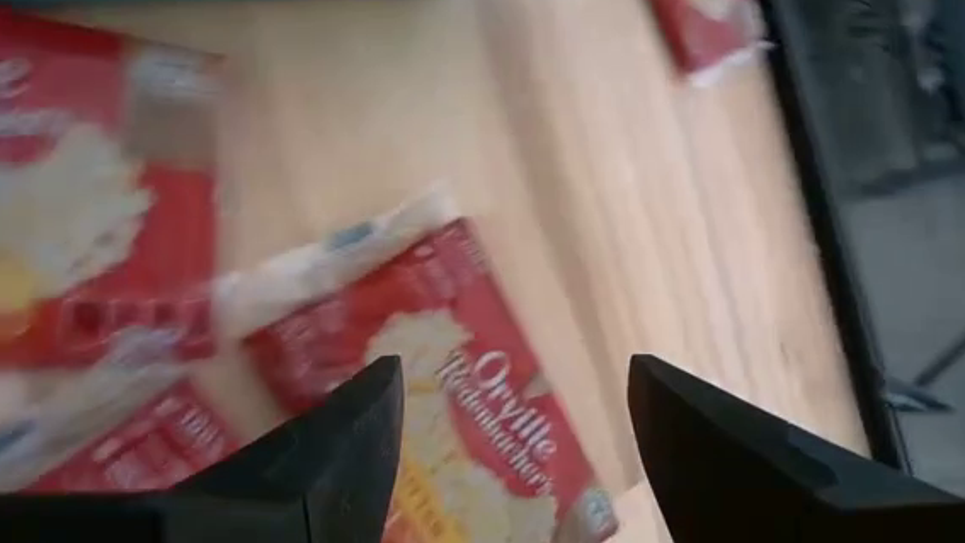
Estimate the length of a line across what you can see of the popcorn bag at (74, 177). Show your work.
Real size ≈ 10.5 cm
Endpoints: (74, 26), (74, 365)
Size in the image = 365 - 26 = 339 px
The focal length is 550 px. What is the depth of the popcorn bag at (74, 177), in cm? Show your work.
Distance from the camera = focal length * real size / size in the image = 550 * 10.5 / 339 = 17.0 cm
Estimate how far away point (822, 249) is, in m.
0.42
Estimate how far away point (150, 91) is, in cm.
18.4
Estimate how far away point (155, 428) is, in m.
0.16
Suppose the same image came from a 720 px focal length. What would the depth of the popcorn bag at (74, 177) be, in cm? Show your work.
Distance from the camera = focal length * real size / size in the image = 720 * 10.5 / 339 = 22.3 cm
